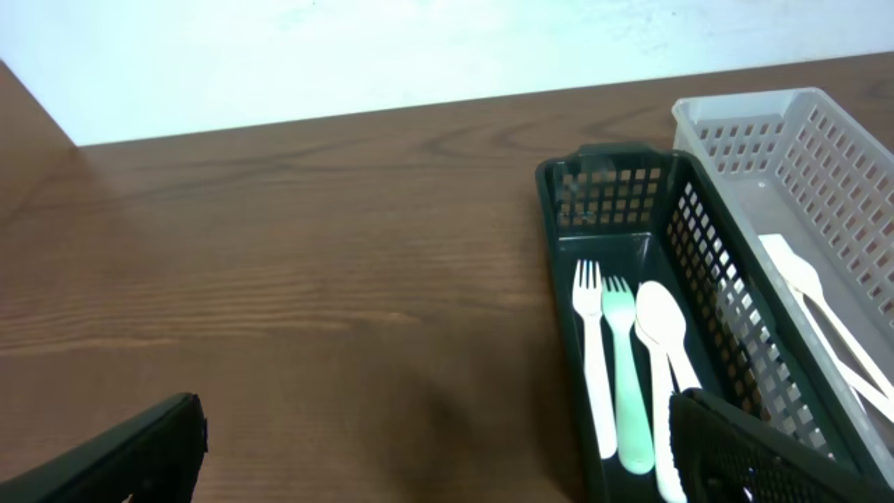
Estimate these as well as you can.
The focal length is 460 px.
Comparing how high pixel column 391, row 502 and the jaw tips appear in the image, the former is lower.
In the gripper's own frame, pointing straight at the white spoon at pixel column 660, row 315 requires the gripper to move down.
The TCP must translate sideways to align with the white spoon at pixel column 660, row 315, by 16.2 centimetres right.
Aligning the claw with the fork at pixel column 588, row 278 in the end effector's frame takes 11.8 centimetres right and 11.8 centimetres down.
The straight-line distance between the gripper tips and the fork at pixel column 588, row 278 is 31.5 centimetres.
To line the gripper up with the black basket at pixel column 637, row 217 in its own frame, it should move 16.8 centimetres right and 7.8 centimetres down.
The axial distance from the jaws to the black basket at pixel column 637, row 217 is 30.9 centimetres.
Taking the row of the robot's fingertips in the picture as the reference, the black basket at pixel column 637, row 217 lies above it.
